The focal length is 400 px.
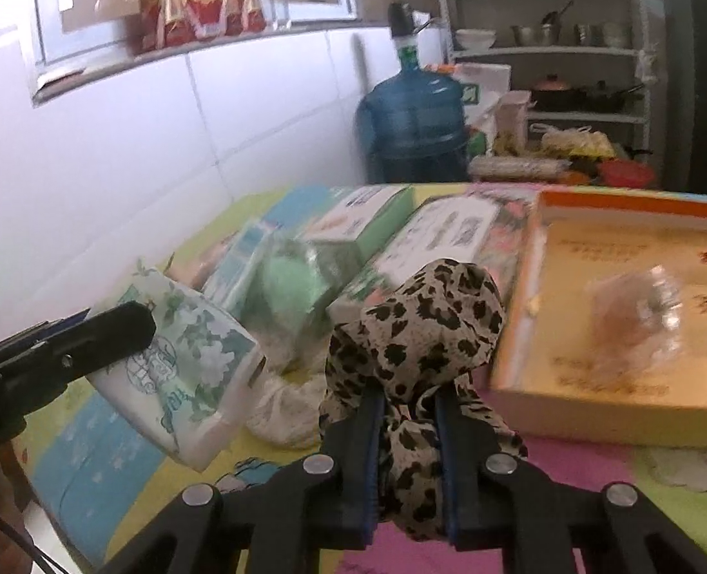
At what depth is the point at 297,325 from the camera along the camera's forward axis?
23.3cm

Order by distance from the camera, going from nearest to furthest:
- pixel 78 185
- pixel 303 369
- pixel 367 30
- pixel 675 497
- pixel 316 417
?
pixel 675 497, pixel 316 417, pixel 303 369, pixel 78 185, pixel 367 30

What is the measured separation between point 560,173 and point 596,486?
0.936 metres

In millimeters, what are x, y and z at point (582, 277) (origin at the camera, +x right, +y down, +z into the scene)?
(164, -6, 250)

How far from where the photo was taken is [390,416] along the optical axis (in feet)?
0.330

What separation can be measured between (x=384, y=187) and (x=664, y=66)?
221.0 centimetres

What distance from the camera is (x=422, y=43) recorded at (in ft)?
4.648

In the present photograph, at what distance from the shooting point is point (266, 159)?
70.1 cm

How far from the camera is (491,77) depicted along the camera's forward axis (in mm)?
1165

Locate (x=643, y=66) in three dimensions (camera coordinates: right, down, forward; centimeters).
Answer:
(128.1, -102.7, 122.9)

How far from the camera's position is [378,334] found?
4.29 inches

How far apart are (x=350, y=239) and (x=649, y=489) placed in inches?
8.44

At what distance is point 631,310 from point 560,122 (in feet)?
6.549

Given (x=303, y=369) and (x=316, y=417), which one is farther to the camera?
(x=303, y=369)

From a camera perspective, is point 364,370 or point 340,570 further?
point 340,570

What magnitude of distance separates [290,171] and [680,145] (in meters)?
1.863

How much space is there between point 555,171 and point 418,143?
37.0 centimetres

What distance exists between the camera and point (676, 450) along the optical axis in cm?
12.9

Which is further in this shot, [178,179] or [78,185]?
[178,179]

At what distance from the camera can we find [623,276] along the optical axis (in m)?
0.179

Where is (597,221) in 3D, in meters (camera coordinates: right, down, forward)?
(0.214, -0.059, 0.298)

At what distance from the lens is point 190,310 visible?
14.2 centimetres

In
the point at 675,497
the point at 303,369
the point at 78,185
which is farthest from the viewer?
the point at 78,185
